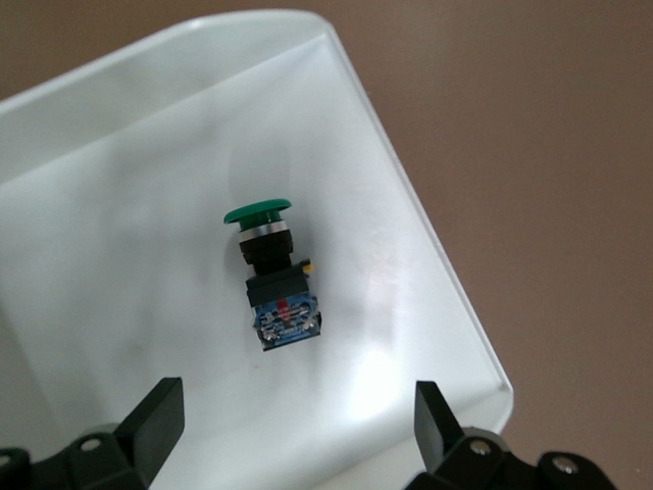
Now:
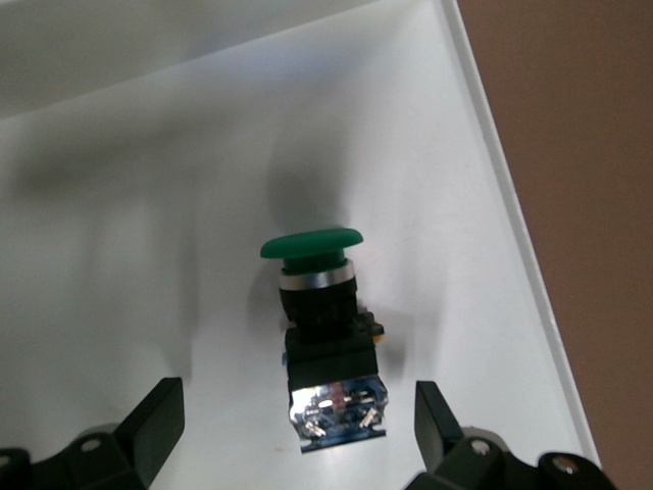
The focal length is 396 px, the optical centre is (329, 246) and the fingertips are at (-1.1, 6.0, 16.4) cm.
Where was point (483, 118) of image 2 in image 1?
[372, 117]
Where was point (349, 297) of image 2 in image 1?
[283, 241]
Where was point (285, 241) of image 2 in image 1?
[238, 210]
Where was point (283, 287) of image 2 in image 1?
[240, 241]
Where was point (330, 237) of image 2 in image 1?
[267, 202]
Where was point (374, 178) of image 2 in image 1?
[301, 167]
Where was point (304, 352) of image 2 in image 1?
[257, 281]
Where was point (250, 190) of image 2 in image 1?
[216, 185]
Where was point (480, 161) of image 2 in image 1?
[375, 146]
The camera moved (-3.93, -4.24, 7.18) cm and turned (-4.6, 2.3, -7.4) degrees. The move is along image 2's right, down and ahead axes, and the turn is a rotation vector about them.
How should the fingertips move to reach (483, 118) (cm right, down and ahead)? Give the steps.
Match in image 1: (372, 117)
Lens distortion: small
With the camera's turn undone = (372, 117) rotated by (4.6, -2.3, 7.4) degrees = (376, 87)
Parallax in x = 376 − 483 = -107 px
Pixels from centre = 376 − 329 = 47 px
Depth = (focal length × move right − pixels from centre × move ahead) / parallax = (396 × (-3.93) − 47 × 7.18) / (-107) = (-1556.28 − 337.46) / (-107) = -1893.74 / (-107) = 17.7 cm
Right of the camera = (x − centre x) × depth / focal length = (483 − 329) × 17.7 / 396 = 6.9 cm
Down from the camera = (y − centre y) × depth / focal length = (118 − 246) × 17.7 / 396 = -5.7 cm
Offset = (right, down, depth) − fingertips = (6.9, -5.7, 17.7) − (-1.1, 6.0, 16.4) = (8.0, -11.7, 1.3) cm
Would the fingertips close on that exact spot? no
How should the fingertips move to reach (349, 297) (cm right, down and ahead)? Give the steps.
Match in image 1: (283, 241)
Lens distortion: small
With the camera's turn undone = (283, 241) rotated by (4.6, -2.3, 7.4) degrees = (270, 202)
Parallax in y = 202 − 297 = -95 px
Pixels from centre = 202 − 246 = -44 px
Depth = (focal length × move down − pixels from centre × move ahead) / parallax = (396 × (-4.24) − (-44) × 7.18) / (-95) = (-1679.04 − (-315.92)) / (-95) = -1363.12 / (-95) = 14.3 cm
Right of the camera = (x − centre x) × depth / focal length = (349 − 329) × 14.3 / 396 = 0.7 cm
Down from the camera = (y − centre y) × depth / focal length = (297 − 246) × 14.3 / 396 = 1.8 cm
Offset = (right, down, depth) − fingertips = (0.7, 1.8, 14.3) − (-1.1, 6.0, 16.4) = (1.8, -4.2, -2.1) cm
Would the fingertips close on that exact spot? no
